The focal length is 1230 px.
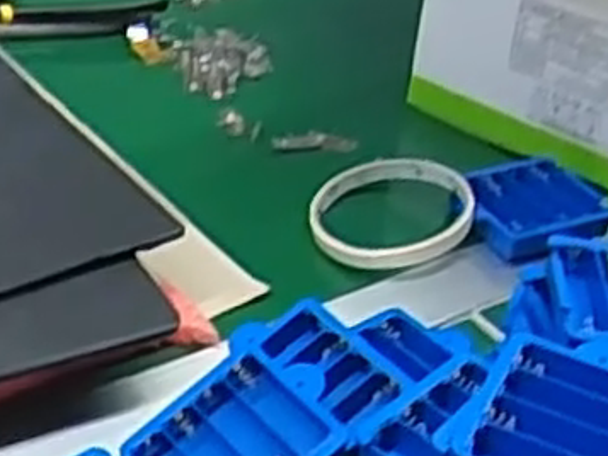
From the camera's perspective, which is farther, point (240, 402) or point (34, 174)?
point (34, 174)

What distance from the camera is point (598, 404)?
430 mm

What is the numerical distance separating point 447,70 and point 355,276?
0.17 meters

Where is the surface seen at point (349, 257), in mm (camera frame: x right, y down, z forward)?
(23, 15, 610)

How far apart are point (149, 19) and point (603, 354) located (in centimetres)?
43.7

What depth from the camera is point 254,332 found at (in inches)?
20.31

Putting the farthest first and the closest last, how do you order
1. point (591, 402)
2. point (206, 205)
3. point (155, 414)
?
1. point (206, 205)
2. point (155, 414)
3. point (591, 402)

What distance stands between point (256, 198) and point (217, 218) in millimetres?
27

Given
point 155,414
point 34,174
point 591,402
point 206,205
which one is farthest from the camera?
point 206,205

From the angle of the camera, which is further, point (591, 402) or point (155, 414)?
point (155, 414)

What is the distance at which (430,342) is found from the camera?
0.54 m

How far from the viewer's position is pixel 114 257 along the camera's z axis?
1.702ft

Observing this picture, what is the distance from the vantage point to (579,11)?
65.2 centimetres

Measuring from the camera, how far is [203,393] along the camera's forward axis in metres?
0.49

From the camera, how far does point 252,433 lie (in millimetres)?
472

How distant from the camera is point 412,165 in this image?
2.142 feet

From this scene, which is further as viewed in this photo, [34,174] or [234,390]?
[34,174]

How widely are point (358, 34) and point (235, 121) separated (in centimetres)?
14.7

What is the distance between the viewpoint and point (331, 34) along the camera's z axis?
32.27 inches

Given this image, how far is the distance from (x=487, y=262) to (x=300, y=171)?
11.5 cm

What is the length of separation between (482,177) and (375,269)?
0.320 ft

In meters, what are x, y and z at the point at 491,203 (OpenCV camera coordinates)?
(0.098, -0.013, 0.652)

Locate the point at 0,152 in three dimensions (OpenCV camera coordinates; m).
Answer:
(-0.142, -0.036, 0.575)
